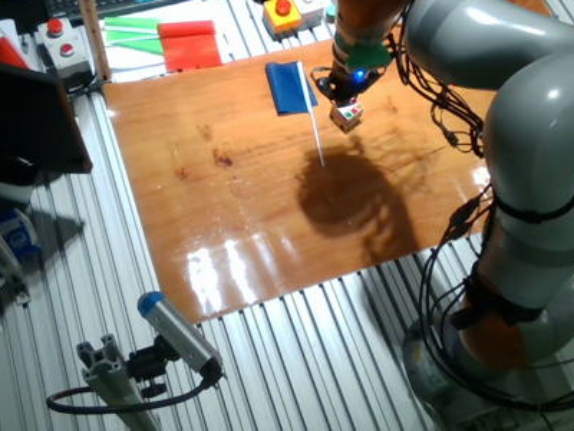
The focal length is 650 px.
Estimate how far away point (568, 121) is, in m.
0.723
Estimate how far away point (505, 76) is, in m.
0.865
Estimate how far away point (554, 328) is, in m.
0.956
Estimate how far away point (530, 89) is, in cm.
74.5
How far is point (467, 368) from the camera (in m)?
1.005
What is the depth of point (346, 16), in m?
1.073
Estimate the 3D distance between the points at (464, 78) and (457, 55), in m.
0.037
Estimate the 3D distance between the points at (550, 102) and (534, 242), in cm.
21.8
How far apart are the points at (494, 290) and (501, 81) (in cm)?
29.8
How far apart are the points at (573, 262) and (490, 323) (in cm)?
15.0
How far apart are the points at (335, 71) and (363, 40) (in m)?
0.144
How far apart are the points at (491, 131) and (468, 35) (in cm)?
15.2
